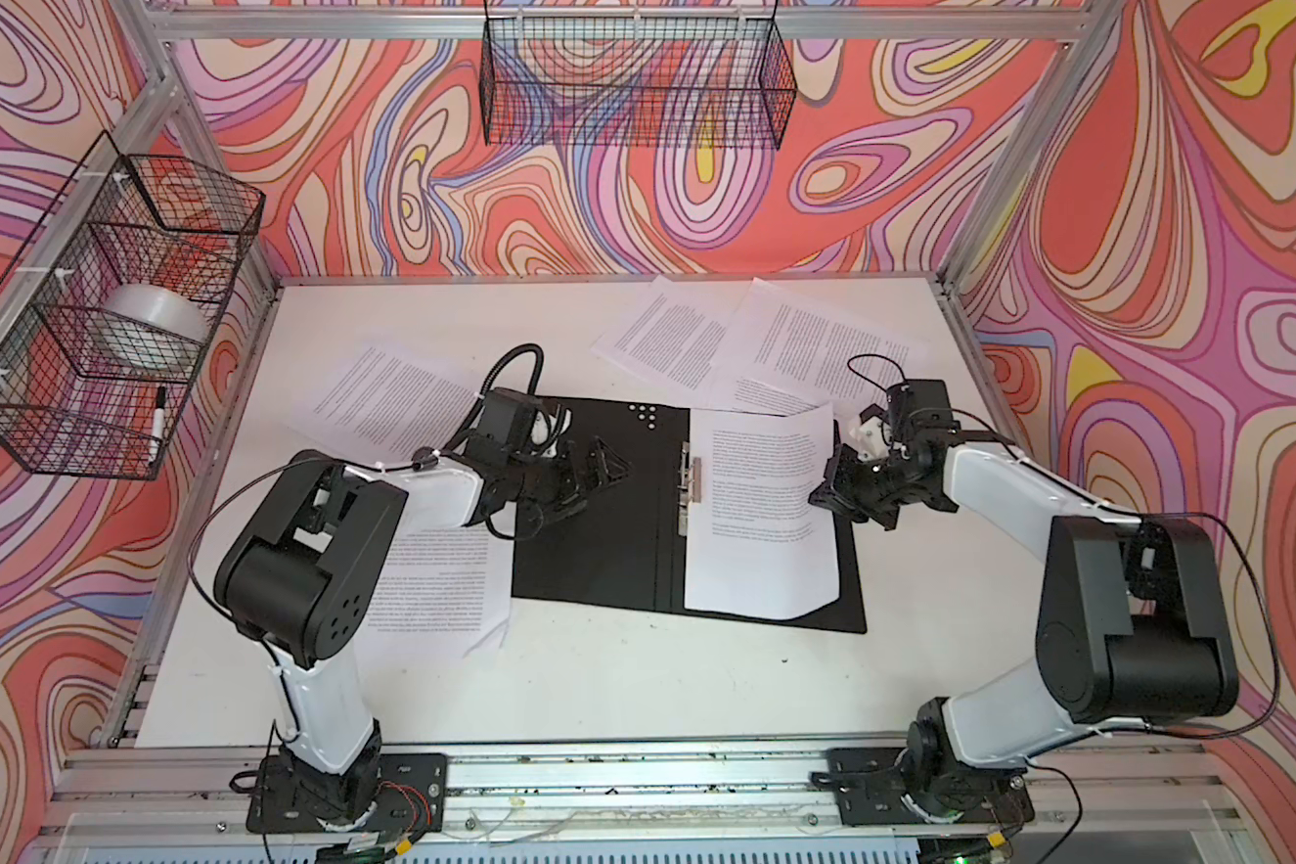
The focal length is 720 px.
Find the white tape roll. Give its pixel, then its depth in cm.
(142, 330), 70.9 cm
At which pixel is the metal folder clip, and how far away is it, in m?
(691, 480), 0.978 m
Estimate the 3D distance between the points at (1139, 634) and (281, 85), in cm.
109.5
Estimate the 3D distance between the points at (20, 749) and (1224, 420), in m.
1.260
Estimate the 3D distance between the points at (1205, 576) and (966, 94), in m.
0.776
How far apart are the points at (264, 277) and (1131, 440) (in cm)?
128.2
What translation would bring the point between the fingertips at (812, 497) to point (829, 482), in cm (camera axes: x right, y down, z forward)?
-1.3, -3.8, -10.3
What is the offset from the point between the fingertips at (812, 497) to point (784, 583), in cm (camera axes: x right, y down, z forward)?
-4.8, 9.8, -4.4
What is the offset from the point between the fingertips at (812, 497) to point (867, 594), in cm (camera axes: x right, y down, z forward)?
5.2, 11.0, -4.8
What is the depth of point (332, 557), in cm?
49.8
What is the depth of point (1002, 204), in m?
1.142
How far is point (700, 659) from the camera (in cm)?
84.3
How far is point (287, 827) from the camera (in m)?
0.721
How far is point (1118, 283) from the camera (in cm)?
89.8
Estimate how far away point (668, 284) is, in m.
1.247
